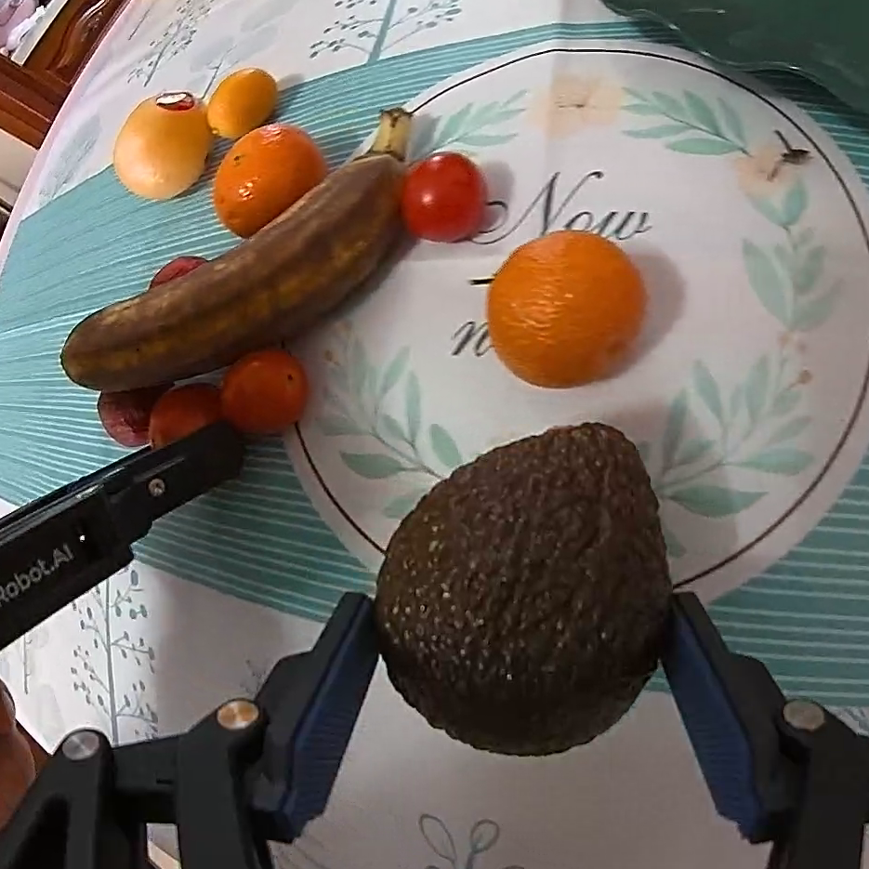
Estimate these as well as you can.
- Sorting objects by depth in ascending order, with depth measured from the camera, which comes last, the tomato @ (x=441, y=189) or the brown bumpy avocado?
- The tomato.
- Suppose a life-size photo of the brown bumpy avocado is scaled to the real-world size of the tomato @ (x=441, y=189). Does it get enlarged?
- No.
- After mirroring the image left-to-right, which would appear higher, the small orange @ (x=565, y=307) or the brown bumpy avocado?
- The small orange.
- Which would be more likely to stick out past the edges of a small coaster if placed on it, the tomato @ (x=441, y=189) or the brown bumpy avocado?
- The brown bumpy avocado.
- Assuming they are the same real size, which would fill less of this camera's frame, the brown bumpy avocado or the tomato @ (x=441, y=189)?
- The tomato.
